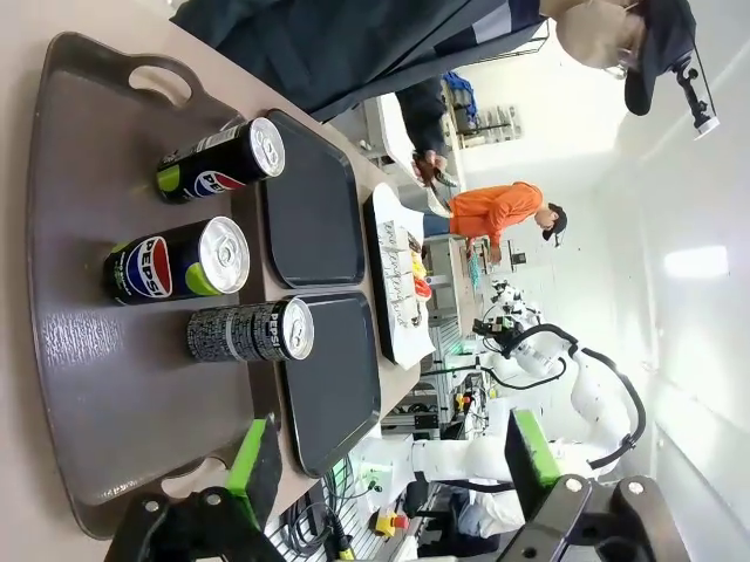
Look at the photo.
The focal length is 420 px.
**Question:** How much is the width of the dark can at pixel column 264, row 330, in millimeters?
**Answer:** 47 mm, roughly.

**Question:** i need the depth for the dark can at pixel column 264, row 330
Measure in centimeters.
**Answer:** Roughly 33.2 cm.

